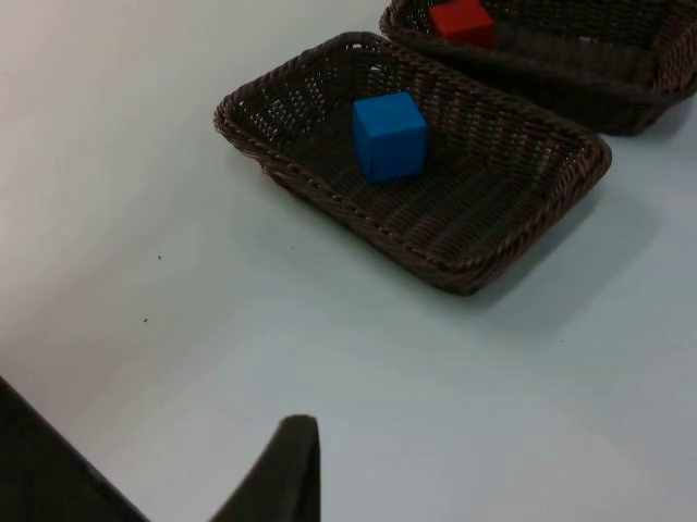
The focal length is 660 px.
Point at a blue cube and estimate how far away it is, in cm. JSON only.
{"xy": [389, 135], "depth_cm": 53.3}
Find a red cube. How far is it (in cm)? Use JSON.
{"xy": [461, 21], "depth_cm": 63.3}
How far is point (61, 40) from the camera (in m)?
0.782
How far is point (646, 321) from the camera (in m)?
0.478
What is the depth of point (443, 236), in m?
0.523
